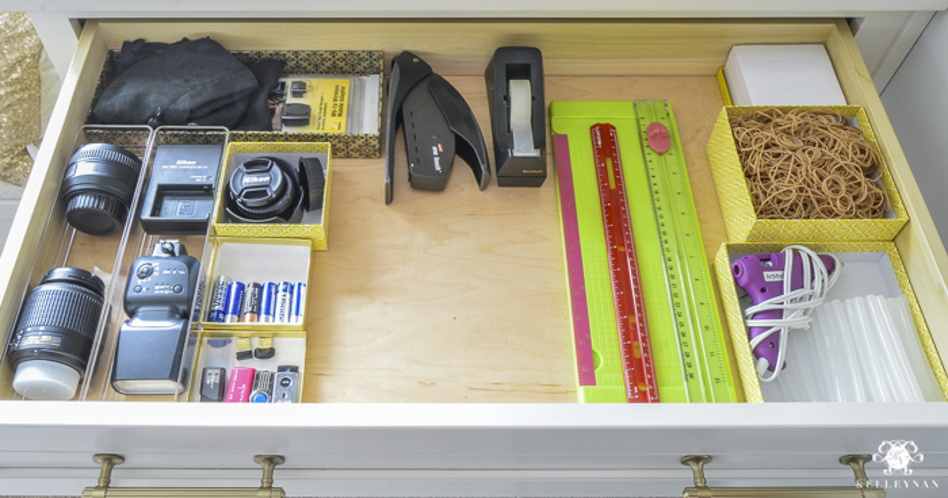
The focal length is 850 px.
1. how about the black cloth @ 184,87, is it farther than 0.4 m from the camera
Yes
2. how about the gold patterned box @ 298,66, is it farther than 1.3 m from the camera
No
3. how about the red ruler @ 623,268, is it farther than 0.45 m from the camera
Yes
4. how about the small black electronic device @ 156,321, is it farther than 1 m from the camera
No
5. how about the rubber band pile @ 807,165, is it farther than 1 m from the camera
No
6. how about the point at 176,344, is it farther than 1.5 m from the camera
No
